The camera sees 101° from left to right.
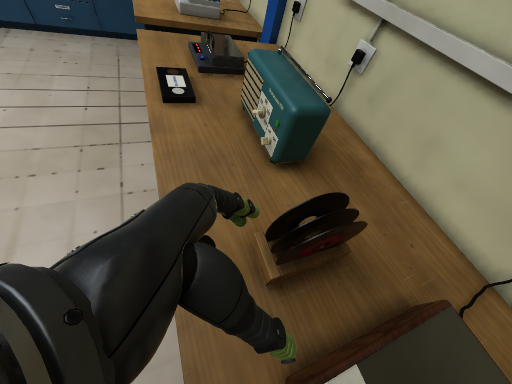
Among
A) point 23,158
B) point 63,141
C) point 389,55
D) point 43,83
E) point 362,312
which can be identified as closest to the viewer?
point 362,312

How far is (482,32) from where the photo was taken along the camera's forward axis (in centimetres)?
47.7

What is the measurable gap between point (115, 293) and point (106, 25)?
140.48 inches

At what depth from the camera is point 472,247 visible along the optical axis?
1.820 ft

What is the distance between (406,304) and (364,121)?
24.07 inches

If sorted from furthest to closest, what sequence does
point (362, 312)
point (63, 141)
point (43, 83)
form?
point (43, 83)
point (63, 141)
point (362, 312)

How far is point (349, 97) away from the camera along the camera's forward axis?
0.831 meters

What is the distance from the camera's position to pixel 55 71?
201.7 cm

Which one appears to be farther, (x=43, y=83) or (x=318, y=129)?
(x=43, y=83)

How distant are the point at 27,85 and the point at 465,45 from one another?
9.395ft

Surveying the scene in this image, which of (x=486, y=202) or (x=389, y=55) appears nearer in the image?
(x=486, y=202)

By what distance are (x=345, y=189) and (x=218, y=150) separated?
15.27 inches

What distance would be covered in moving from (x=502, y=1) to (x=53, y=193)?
2.031 m

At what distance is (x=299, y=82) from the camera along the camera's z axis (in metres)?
0.544

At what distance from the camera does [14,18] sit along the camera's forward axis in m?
2.199

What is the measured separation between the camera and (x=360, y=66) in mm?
757

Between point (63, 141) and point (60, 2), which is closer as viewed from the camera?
point (63, 141)

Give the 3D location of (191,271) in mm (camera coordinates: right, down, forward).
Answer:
(-28, 34, 90)

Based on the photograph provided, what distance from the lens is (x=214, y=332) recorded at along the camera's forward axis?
0.350 metres

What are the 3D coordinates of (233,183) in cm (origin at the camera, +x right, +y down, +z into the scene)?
(-5.8, -2.2, 54.5)

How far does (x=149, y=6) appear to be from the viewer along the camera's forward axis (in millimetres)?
1144

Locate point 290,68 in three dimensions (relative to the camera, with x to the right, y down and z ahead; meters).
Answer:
(0.096, -0.342, 0.584)

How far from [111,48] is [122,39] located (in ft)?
0.984
